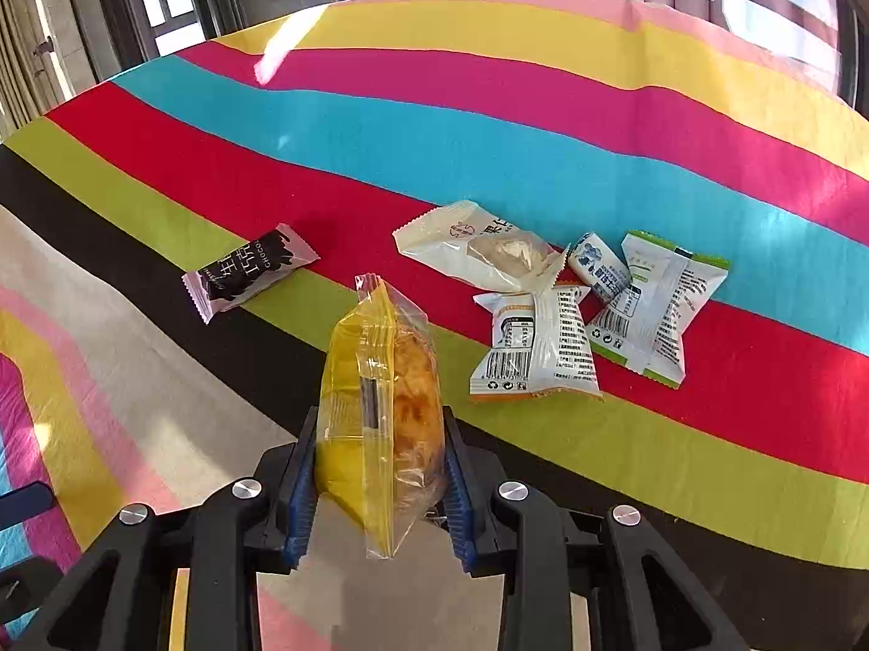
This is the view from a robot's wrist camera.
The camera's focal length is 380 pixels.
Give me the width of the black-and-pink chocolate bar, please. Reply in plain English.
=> A grasp on the black-and-pink chocolate bar requires a jaw opening of about 3 centimeters.
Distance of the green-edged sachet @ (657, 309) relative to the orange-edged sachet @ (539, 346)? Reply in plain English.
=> The distance from the orange-edged sachet @ (539, 346) to the green-edged sachet @ (657, 309) is 6 centimeters.
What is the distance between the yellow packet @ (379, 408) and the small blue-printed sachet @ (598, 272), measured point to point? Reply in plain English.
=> Measured point to point, the yellow packet and the small blue-printed sachet @ (598, 272) are 13 centimeters apart.
